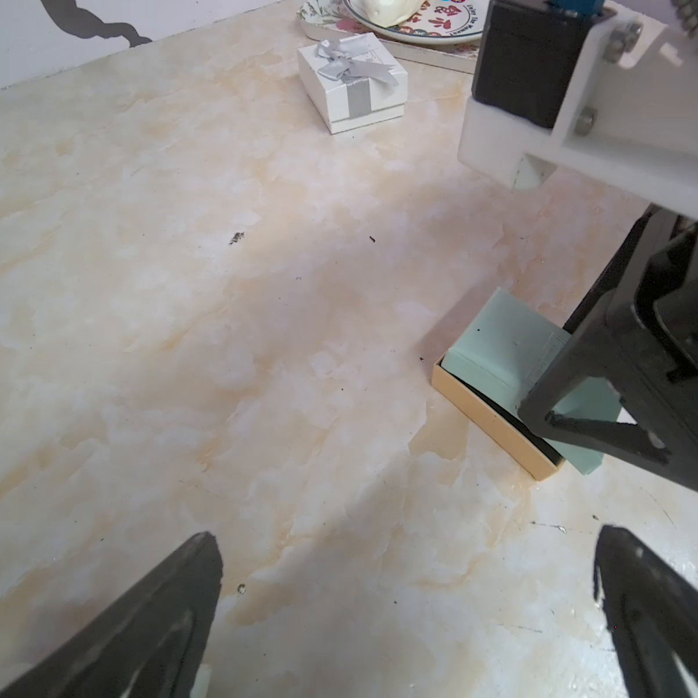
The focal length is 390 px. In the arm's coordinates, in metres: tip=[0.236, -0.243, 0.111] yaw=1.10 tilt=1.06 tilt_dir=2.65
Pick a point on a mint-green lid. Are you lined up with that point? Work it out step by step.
Mint-green lid: at (499, 345)
Spot straight below the gripper: (397, 580)
Error right in the image ~ 0.049 m
Error up in the image ~ 0.090 m
Image right, in the arm's axes = (cos(yaw), sin(yaw)) = (cos(1.10), sin(1.10)) = (0.454, 0.891)
Image up, in the arm's axes = (-sin(yaw), cos(yaw)) = (-0.891, 0.454)
Move = error right * image right + error up * image up = 0.049 * (0.454, 0.891) + 0.090 * (-0.891, 0.454) = (-0.058, 0.085) m
New position = tip + move = (0.236, -0.243) + (-0.058, 0.085) = (0.178, -0.158) m
Length of the move = sqrt((-0.058)**2 + 0.085**2) = 0.103 m
Lined up (within 0.02 m)? 0.103 >= 0.02, so no
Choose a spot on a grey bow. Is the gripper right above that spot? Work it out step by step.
Grey bow: at (347, 73)
Spot straight below the gripper: (397, 580)
Error right in the image ~ -0.044 m
Error up in the image ~ 0.341 m
Image right, in the arm's axes = (cos(yaw), sin(yaw)) = (cos(1.10), sin(1.10)) = (0.454, 0.891)
Image up, in the arm's axes = (-sin(yaw), cos(yaw)) = (-0.891, 0.454)
Move = error right * image right + error up * image up = -0.044 * (0.454, 0.891) + 0.341 * (-0.891, 0.454) = (-0.324, 0.116) m
New position = tip + move = (0.236, -0.243) + (-0.324, 0.116) = (-0.088, -0.127) m
Length of the move = sqrt((-0.324)**2 + 0.116**2) = 0.344 m
Lined up (within 0.02 m)? 0.344 >= 0.02, so no
